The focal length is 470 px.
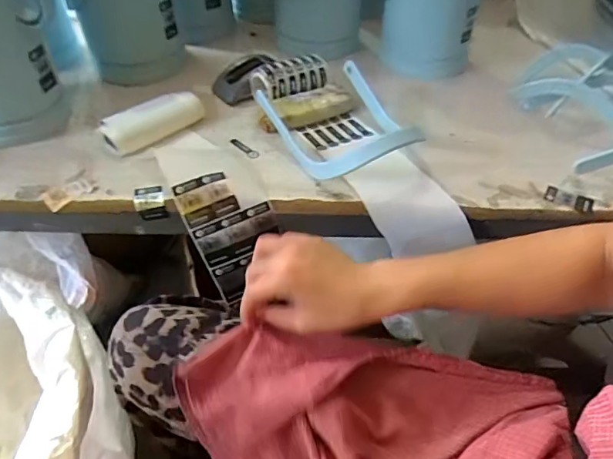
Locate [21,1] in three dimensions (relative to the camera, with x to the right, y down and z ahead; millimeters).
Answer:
(-336, -269, 549)

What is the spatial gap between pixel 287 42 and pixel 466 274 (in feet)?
1.894

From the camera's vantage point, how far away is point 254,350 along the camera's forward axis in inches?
17.42

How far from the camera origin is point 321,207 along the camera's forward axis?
0.559 meters

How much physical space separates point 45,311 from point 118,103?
348mm

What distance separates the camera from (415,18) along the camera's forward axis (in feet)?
2.487

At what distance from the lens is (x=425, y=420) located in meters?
0.439

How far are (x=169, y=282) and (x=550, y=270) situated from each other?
3.548 ft

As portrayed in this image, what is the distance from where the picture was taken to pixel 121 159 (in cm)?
59.5

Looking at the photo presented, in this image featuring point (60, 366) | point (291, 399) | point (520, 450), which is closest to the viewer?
point (520, 450)

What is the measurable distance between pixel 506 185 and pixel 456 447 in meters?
0.324

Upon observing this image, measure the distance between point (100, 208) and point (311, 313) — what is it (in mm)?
297

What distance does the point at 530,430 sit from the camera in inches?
14.94

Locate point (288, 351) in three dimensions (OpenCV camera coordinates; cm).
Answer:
(-1.7, 11.6, 44.2)

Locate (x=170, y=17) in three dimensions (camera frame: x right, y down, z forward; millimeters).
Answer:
(-203, -319, 699)

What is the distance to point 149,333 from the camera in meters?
0.455

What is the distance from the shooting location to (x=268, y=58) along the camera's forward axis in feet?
2.532

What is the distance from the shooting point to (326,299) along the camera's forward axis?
41.2cm

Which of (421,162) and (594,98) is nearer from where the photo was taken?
(421,162)

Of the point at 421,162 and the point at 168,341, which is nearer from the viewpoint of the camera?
the point at 168,341

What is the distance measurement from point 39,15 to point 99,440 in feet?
1.639

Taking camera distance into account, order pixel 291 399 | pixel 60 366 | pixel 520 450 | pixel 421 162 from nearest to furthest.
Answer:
pixel 520 450 < pixel 291 399 < pixel 60 366 < pixel 421 162
